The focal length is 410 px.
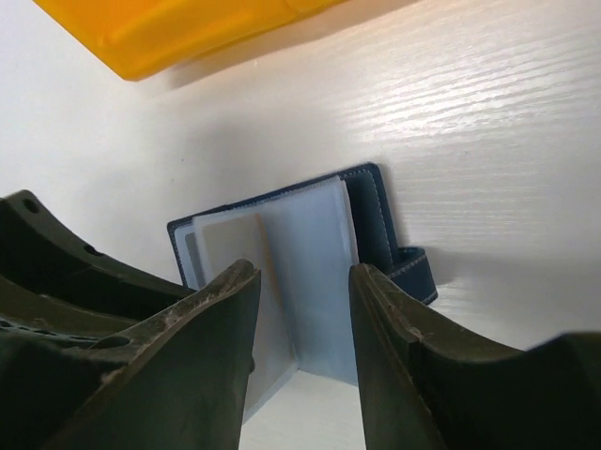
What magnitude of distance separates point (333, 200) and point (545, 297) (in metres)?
0.098

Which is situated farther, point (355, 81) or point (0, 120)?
point (0, 120)

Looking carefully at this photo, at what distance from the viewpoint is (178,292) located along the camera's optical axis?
190 mm

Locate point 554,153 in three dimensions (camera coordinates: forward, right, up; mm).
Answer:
(153, 98, 28)

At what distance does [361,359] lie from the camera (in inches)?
5.16

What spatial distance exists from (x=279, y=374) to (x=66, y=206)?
0.848 ft

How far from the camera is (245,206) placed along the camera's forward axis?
228mm

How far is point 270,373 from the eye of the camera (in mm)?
206

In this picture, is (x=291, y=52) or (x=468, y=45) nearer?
(x=468, y=45)

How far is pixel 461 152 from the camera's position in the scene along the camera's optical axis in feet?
0.562

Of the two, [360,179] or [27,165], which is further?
[27,165]

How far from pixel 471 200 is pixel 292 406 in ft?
0.540

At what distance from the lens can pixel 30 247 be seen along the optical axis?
17.4 cm

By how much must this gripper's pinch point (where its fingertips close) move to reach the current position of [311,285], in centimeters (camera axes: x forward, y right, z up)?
(5.5, 0.5, -1.3)

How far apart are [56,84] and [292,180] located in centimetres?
24.4

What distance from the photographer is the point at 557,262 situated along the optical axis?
158 mm

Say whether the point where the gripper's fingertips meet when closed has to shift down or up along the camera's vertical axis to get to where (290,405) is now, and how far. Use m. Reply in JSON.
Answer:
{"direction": "down", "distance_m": 0.094}

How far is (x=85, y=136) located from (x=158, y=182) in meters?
0.091

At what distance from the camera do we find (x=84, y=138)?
0.323 m

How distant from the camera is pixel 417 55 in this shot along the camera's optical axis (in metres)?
0.175

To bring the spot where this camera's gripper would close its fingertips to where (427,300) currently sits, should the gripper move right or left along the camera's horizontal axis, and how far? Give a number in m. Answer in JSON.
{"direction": "right", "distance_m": 0.057}

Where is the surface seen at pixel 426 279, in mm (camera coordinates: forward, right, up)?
(182, 57, -25)

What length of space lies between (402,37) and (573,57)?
6.8 centimetres

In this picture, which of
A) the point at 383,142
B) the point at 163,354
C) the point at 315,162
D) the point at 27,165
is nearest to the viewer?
the point at 163,354

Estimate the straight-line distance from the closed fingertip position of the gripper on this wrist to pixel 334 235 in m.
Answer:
0.047

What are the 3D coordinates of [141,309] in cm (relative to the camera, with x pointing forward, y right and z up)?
(18.7, -7.3, -3.9)

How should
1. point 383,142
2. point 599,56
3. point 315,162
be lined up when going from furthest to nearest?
point 315,162 → point 383,142 → point 599,56
